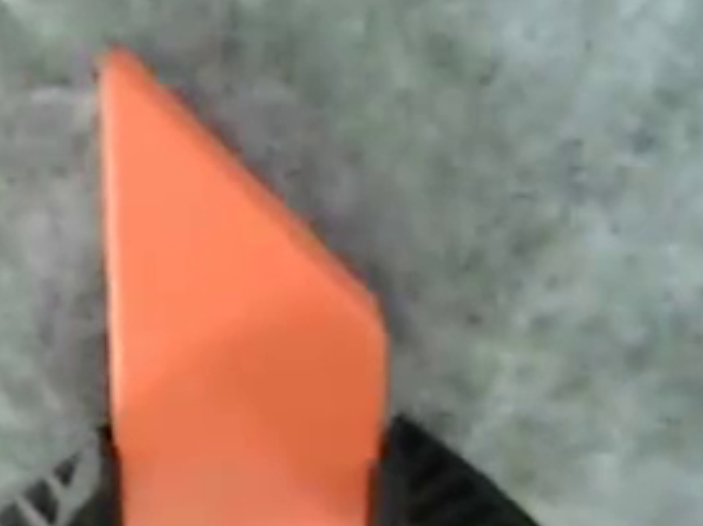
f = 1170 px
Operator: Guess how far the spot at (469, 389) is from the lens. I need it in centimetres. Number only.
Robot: 12.1
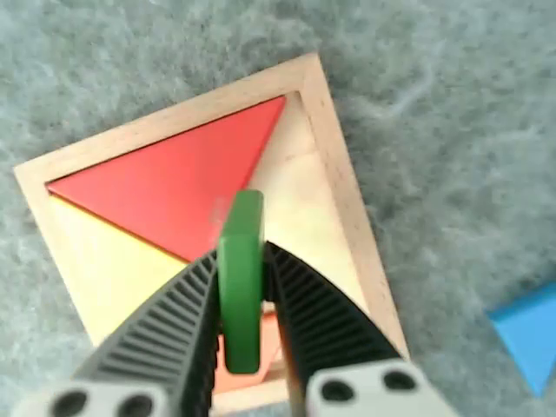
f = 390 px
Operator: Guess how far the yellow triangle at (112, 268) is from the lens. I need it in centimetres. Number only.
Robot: 15.2
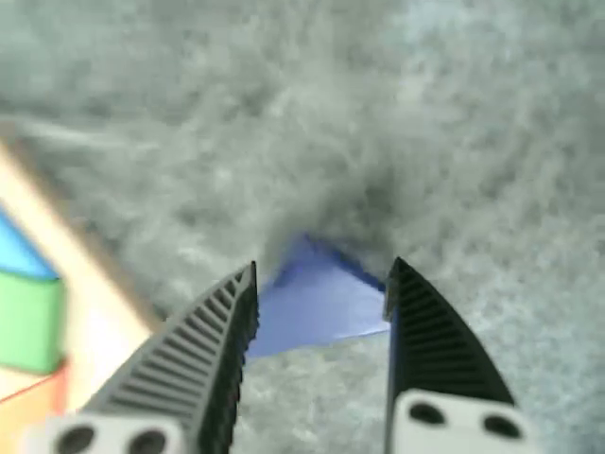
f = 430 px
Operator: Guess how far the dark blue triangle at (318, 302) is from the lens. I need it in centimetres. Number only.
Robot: 12.6
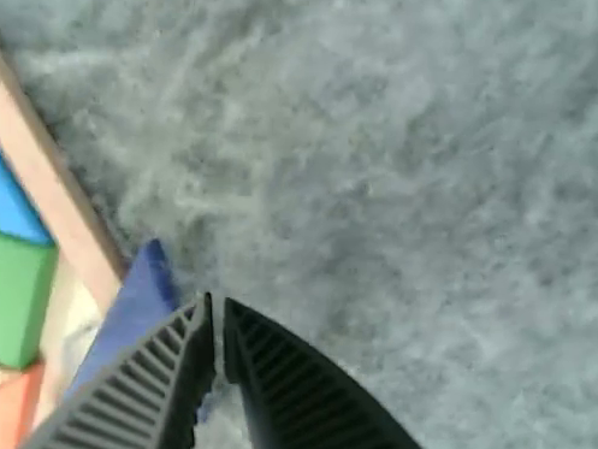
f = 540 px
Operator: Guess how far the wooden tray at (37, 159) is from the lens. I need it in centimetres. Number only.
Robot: 13.3
